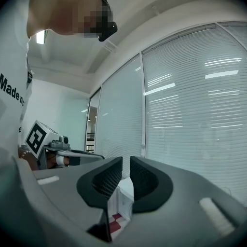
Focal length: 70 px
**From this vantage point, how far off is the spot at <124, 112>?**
Its depth is about 92.9 cm.

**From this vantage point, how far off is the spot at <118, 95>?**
Its depth is about 110.4 cm.

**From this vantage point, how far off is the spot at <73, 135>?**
Its depth is about 220.1 cm.

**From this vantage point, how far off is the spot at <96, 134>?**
Its depth is about 159.8 cm.

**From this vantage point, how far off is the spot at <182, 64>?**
Its depth is about 43.3 cm.

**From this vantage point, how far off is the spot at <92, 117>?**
Its depth is about 255.9 cm.

